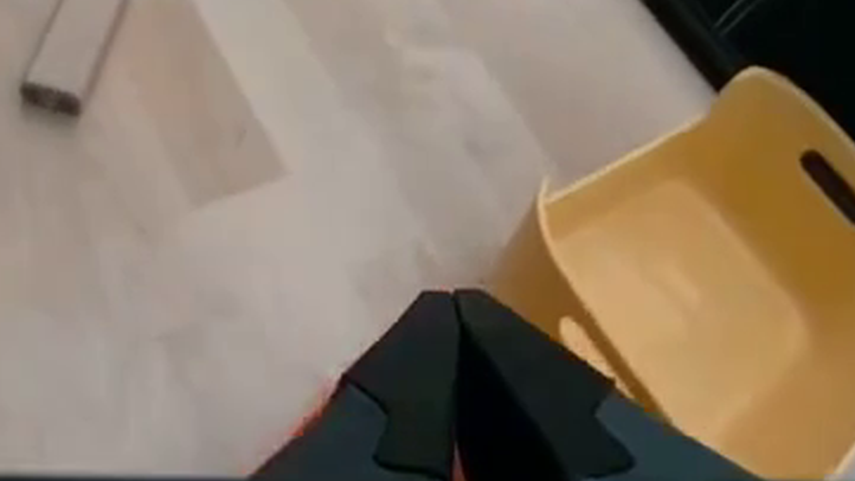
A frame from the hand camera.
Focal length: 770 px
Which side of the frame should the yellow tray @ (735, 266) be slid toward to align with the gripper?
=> left
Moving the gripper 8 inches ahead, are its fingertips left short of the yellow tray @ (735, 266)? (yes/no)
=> yes
